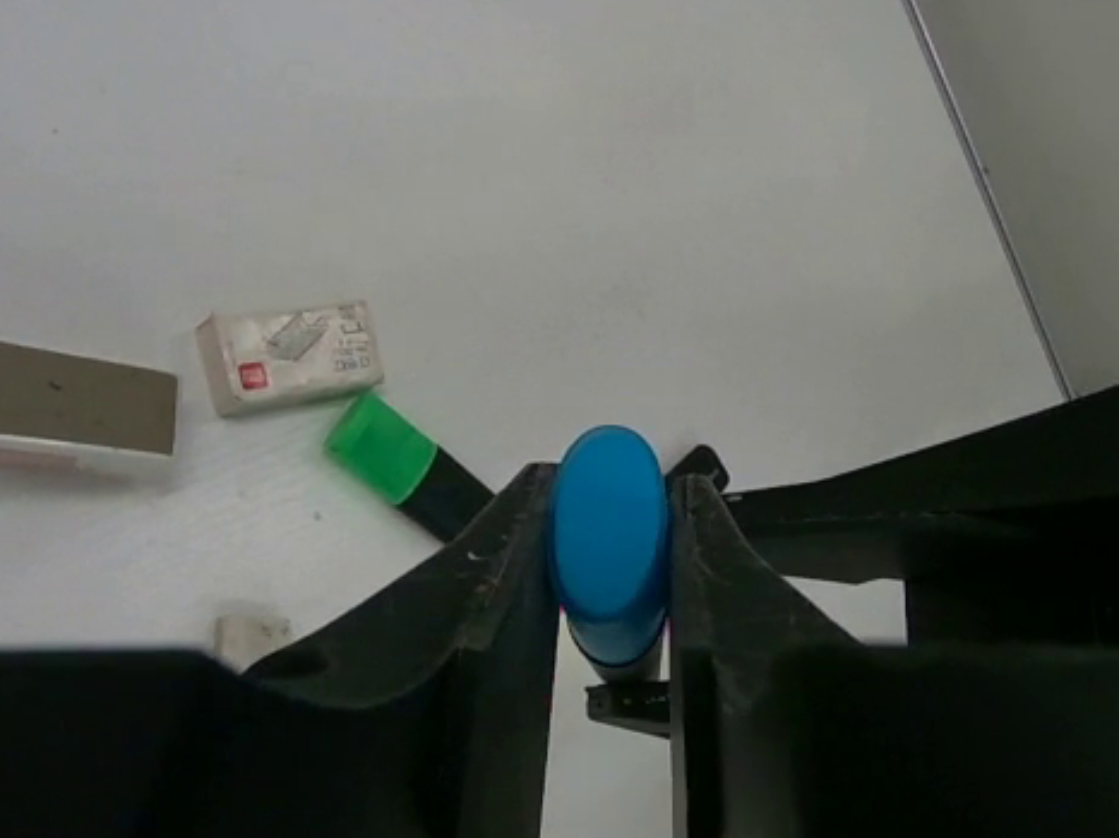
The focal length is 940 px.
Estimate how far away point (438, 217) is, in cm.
37.7
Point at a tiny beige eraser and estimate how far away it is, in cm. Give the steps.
Pixel: (267, 361)
Edge pixels: (204, 368), (372, 337)
Size in pixels = √((372 - 204)² + (368 - 337)²) = 171 px
Physical size ≈ 5.4 cm
Depth = focal length × physical size / size in pixels = 940 × 5.4 / 171 = 29.7 cm
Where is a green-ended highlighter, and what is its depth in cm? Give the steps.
Pixel: (375, 440)
Edge pixels: (385, 497), (430, 440)
Size in pixels = √((430 - 385)² + (497 - 440)²) = 73 px
Physical size ≈ 2.4 cm
Depth = focal length × physical size / size in pixels = 940 × 2.4 / 73 = 30.9 cm
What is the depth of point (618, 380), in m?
0.419
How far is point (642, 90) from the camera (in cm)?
48.4
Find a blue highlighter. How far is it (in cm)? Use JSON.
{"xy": [611, 517], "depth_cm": 12.1}
